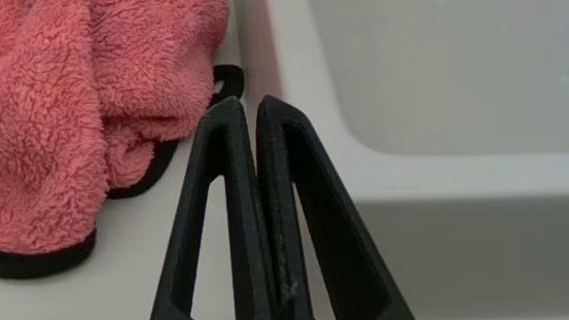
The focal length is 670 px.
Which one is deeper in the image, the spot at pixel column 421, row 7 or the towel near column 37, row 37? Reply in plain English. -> Depth comparison of the towel near column 37, row 37 and the spot at pixel column 421, row 7: the farther is the spot at pixel column 421, row 7.
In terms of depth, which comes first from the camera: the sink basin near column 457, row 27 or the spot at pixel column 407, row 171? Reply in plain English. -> Between the sink basin near column 457, row 27 and the spot at pixel column 407, row 171, the lens is nearest to the spot at pixel column 407, row 171.
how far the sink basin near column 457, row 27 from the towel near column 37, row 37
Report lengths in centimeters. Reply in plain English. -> The distance from the sink basin near column 457, row 27 to the towel near column 37, row 37 is 30.9 centimeters.
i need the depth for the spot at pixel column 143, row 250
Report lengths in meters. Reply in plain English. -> The estimated depth of the spot at pixel column 143, row 250 from the camera is 0.218 meters.
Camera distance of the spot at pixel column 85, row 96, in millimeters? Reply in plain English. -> Seen from the camera, the spot at pixel column 85, row 96 lies at a depth of 202 millimeters.
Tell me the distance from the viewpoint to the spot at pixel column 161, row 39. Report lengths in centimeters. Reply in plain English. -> From the viewpoint of this photo, the spot at pixel column 161, row 39 is 23.2 centimeters away.
